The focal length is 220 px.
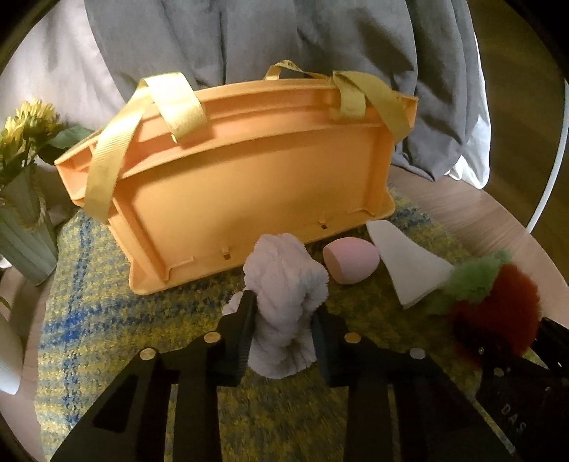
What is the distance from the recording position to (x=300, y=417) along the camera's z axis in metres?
0.103

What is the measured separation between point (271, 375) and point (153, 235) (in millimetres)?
130

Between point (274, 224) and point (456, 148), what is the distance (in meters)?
0.365

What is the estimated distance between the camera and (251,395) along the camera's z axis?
0.379ft

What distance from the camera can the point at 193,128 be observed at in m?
0.097

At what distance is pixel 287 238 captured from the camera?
0.127 m

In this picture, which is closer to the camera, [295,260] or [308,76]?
[295,260]

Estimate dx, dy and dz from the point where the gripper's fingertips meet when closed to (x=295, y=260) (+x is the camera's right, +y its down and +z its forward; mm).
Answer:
(7, -25, -20)

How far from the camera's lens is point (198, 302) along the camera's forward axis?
6.56 inches

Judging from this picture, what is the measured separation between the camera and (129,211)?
122 mm

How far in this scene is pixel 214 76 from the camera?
0.865 feet

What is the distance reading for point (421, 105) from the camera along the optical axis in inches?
11.01

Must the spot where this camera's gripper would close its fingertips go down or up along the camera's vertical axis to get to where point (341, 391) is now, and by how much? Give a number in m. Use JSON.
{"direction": "down", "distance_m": 0.062}

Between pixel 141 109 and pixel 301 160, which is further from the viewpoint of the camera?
pixel 301 160

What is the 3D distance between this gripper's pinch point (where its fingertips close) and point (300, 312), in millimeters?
29

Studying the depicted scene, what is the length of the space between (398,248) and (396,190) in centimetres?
16.2

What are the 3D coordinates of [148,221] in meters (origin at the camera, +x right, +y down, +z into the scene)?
(-0.097, -0.014, 0.138)

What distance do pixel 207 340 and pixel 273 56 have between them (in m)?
0.367

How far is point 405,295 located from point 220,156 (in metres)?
0.167

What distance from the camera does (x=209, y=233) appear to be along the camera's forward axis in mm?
168

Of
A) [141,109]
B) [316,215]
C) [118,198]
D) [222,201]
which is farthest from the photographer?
[316,215]

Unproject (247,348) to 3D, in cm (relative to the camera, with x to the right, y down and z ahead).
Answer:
(-1.5, 4.5, 8.5)

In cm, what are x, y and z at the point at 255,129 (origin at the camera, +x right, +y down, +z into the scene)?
(-1.6, -6.8, 12.2)

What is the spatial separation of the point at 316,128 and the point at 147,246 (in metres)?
0.147

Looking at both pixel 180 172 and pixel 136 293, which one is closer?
pixel 180 172

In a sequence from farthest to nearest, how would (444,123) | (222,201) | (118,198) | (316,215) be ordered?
(444,123)
(316,215)
(222,201)
(118,198)

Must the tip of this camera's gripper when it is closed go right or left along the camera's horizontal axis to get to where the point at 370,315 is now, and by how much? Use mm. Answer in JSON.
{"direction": "right", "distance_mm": 68}
